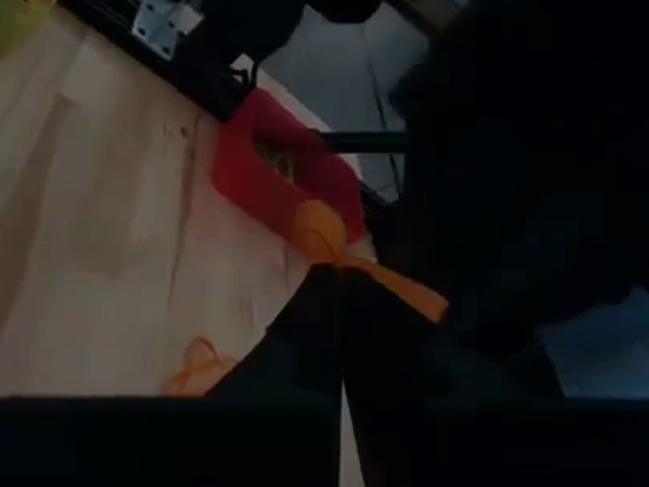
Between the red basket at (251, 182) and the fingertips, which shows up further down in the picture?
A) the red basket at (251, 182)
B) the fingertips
B) the fingertips
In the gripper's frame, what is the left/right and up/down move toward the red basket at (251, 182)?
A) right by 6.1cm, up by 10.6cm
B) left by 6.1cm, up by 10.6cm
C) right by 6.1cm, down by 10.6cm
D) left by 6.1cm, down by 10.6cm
D) left by 6.1cm, down by 10.6cm
